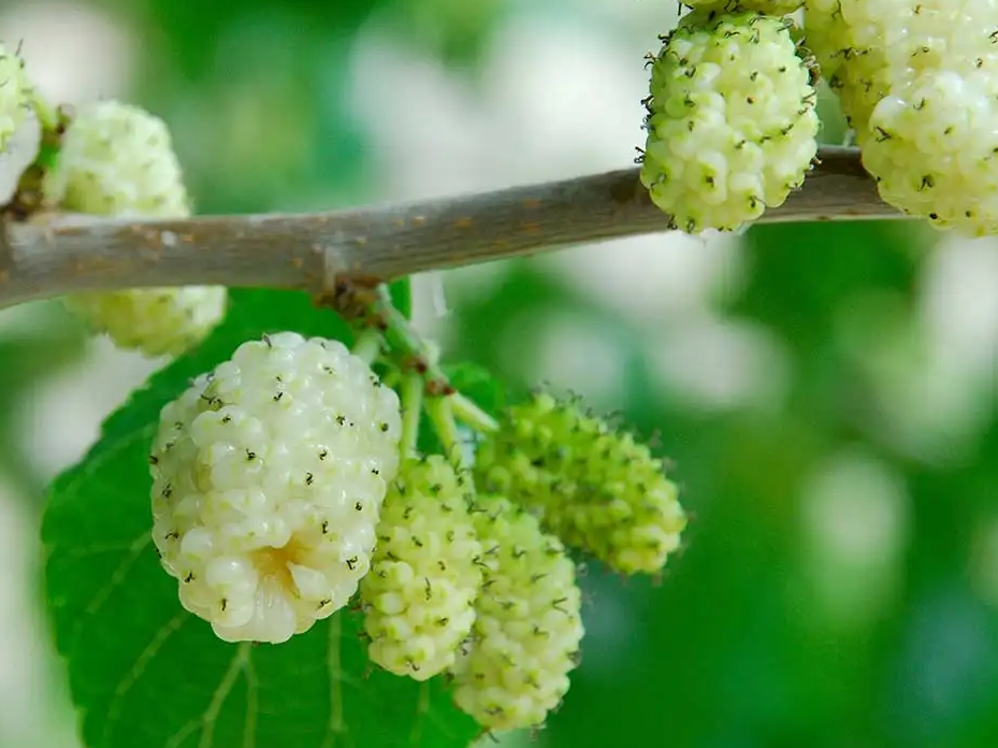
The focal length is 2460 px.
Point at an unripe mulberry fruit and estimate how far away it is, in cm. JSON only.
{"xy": [274, 485], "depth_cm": 15.0}
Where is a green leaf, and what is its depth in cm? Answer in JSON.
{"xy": [185, 663], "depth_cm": 18.2}
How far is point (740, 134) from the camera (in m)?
0.148
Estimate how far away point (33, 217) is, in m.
0.171
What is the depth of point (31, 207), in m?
0.172
